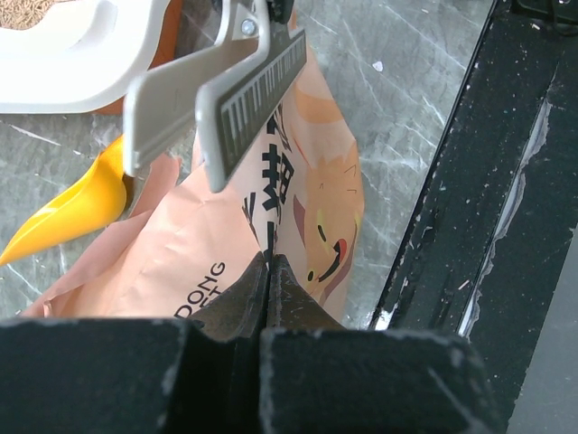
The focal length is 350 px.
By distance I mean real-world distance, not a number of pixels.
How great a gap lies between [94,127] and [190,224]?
0.775ft

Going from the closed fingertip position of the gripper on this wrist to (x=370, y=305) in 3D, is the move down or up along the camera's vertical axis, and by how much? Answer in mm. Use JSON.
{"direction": "down", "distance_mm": 53}

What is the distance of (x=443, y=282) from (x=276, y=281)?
0.22 m

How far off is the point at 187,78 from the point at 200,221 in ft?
0.32

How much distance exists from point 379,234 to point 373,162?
62mm

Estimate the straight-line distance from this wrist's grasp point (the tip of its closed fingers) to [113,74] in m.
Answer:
0.16

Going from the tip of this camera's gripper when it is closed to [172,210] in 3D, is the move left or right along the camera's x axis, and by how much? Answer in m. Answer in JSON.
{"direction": "left", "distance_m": 0.051}

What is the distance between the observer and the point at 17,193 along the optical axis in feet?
1.12

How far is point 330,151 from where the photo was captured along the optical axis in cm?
20.4

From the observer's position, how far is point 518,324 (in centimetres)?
27.1

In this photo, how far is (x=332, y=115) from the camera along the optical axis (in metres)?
0.20

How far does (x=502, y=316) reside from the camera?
0.27 m

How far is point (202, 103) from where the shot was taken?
6.6cm

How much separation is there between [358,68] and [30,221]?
1.022 feet

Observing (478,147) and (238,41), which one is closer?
(238,41)

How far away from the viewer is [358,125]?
1.012ft

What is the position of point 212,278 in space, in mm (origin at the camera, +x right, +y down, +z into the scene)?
(-33, 26, 156)

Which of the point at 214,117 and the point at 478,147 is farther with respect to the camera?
the point at 478,147

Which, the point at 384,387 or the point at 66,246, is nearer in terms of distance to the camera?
the point at 384,387

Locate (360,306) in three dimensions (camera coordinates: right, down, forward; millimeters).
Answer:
(60, 72, 291)

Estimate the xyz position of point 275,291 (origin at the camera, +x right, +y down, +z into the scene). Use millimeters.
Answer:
(-4, 20, 100)

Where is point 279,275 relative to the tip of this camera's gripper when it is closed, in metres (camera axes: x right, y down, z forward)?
(0.003, 0.000, -0.036)

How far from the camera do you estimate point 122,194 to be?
0.30 m

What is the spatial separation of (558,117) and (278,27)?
28.3cm

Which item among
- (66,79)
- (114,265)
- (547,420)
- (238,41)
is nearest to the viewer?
(238,41)

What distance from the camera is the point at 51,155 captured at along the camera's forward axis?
341mm

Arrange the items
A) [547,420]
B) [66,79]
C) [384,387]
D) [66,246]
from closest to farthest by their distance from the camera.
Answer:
[384,387] < [66,79] < [547,420] < [66,246]
